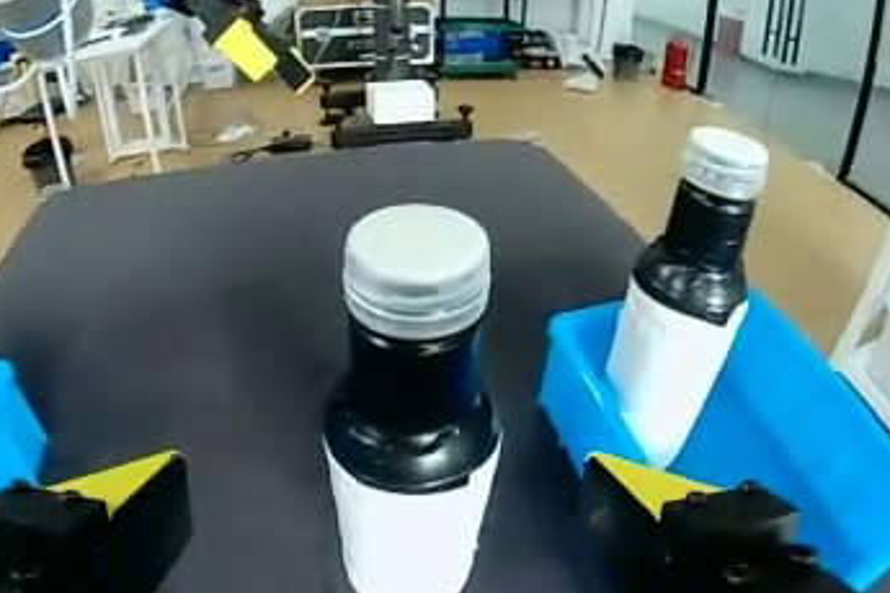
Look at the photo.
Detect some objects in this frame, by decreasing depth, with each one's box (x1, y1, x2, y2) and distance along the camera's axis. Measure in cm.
1. black trash can: [614, 44, 645, 80]; 388.6 cm
2. red fire extinguisher: [660, 39, 691, 90]; 376.0 cm
3. black trash can: [21, 137, 75, 191]; 205.4 cm
4. black bottle: [606, 126, 769, 467]; 23.1 cm

